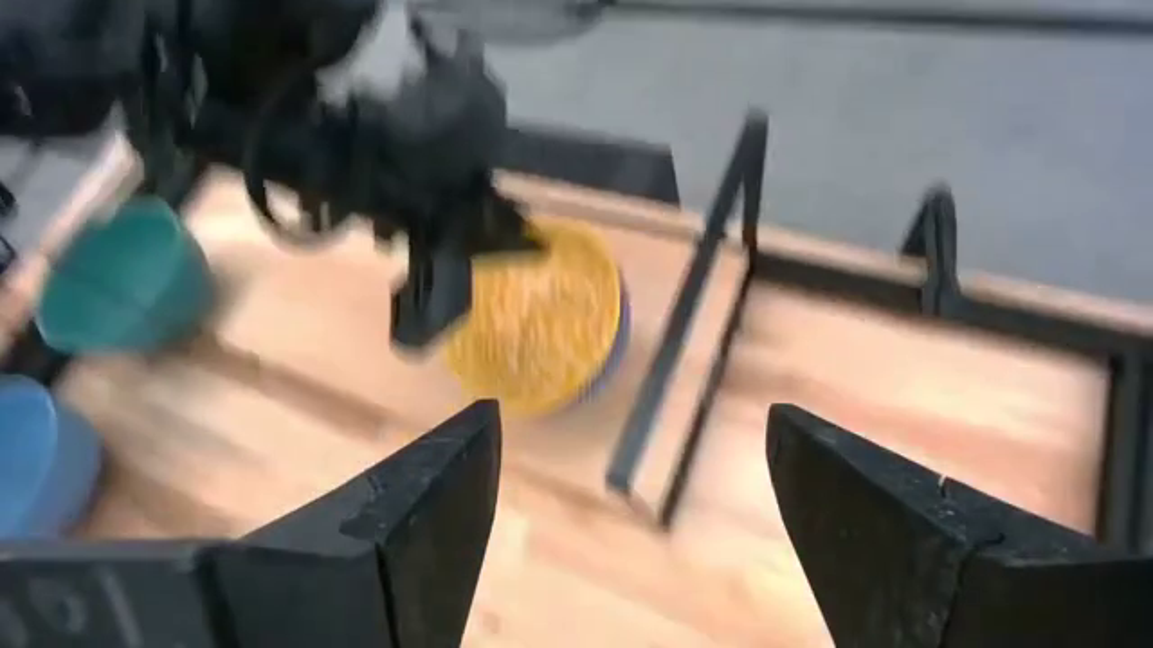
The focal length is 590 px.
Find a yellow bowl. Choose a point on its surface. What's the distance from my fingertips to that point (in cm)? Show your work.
Where the fingertips would meet: at (635, 425), depth ≈ 10.9 cm
Yellow bowl: at (530, 344), depth ≈ 36.7 cm
Ahead = object depth − fingertip depth = 36.7 − 10.9 = 25.8 cm
Right of the fingertips ≈ -4.1 cm
Down from the fingertips ≈ -0.7 cm
Total distance = √(ahead² + right² + down²) = √(25.8² + (-4.1)² + (-0.7)²) = 26.1 cm
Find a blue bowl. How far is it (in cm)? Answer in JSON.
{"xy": [62, 492], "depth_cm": 47.0}
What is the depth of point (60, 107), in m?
0.23
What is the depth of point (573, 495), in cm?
42.1
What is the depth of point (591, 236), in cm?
37.7
